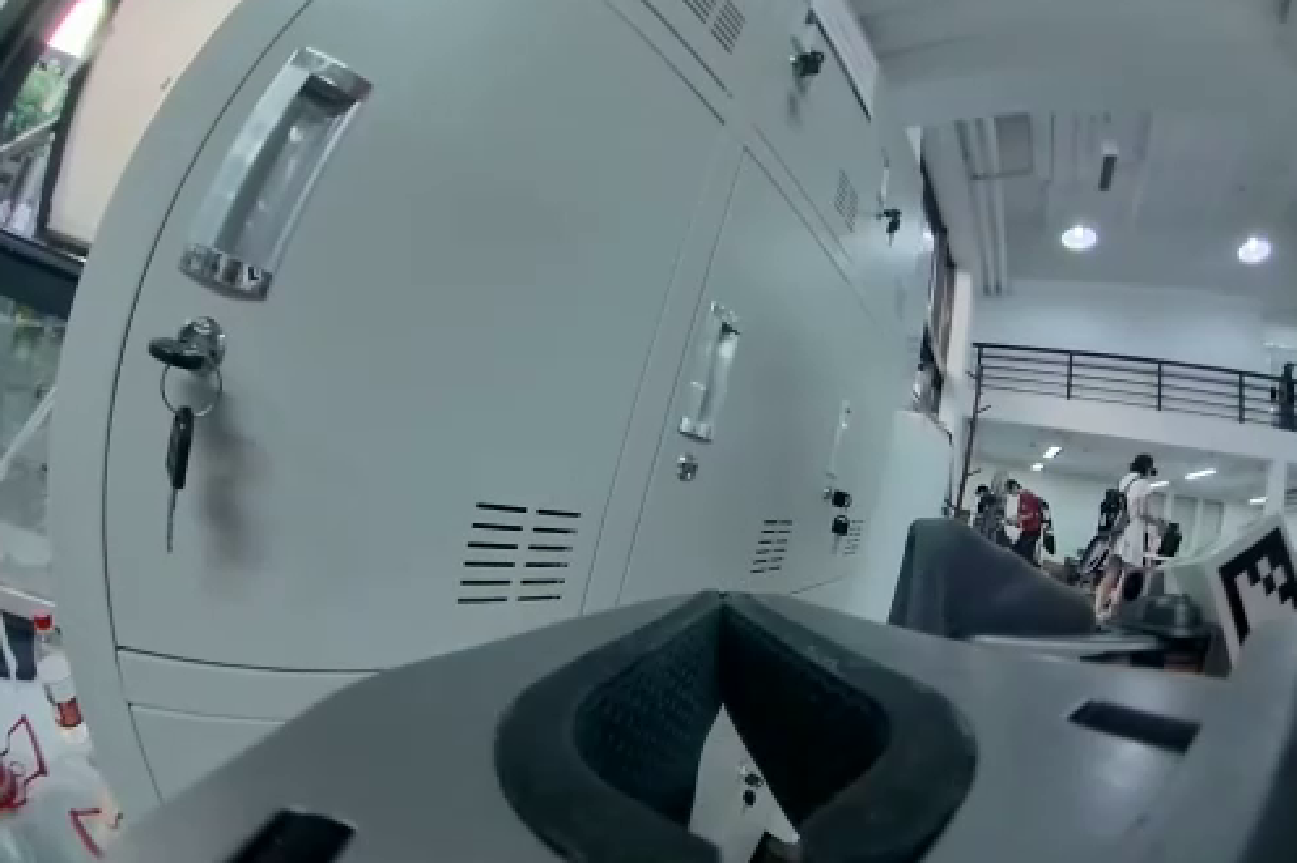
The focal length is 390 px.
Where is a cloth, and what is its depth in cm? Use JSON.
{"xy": [960, 584], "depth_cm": 17.2}
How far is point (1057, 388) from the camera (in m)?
4.840
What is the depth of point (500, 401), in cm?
19.3
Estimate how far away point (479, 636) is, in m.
0.193
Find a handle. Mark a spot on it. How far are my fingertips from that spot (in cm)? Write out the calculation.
Where the fingertips would meet: at (736, 589), depth ~ 11.0 cm
Handle: at (712, 367), depth ~ 31.6 cm
Ahead = object depth - fingertip depth = 31.6 - 11.0 = 20.6 cm
Right of the fingertips ~ -0.5 cm
Down from the fingertips ~ -8.6 cm
Total distance = sqrt(ahead**2 + right**2 + down**2) = sqrt(20.6**2 + (-0.5)**2 + (-8.6)**2) = 22.3 cm
